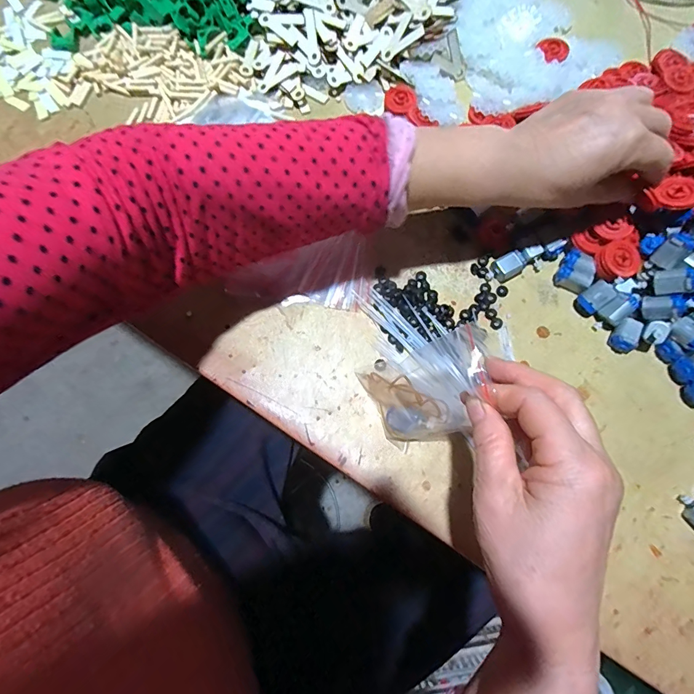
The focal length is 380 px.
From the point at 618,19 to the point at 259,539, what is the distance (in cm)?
69.4

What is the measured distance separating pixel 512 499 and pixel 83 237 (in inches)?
9.47

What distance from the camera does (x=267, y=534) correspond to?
0.43 meters

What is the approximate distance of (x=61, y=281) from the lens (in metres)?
0.17

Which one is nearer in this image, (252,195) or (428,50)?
(252,195)

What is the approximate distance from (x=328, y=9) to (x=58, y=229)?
37.4cm

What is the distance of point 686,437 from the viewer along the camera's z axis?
31.0 cm

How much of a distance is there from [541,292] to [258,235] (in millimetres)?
254

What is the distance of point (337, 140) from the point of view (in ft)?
0.76

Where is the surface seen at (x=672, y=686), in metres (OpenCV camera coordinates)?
(0.225, 0.235, 0.262)

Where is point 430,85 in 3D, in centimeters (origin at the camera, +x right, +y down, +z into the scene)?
(8.1, -25.4, 36.9)

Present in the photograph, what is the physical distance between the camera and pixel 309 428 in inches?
12.12

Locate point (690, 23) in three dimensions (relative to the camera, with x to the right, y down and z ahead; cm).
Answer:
(37.1, -34.9, 41.0)

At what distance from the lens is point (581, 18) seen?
0.42m

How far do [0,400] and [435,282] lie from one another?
104.9cm

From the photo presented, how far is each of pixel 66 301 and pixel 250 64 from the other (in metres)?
0.34

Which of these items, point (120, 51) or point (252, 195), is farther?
point (120, 51)

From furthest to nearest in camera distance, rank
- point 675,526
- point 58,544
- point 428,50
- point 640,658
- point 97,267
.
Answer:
point 428,50
point 675,526
point 640,658
point 58,544
point 97,267

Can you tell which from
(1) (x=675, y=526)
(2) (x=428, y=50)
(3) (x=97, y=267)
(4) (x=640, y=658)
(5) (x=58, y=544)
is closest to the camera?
(3) (x=97, y=267)

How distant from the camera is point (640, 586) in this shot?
0.924 feet

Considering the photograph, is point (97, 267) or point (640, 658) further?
point (640, 658)

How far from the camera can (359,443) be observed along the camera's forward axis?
1.001 ft

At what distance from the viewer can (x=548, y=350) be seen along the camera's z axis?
1.086ft
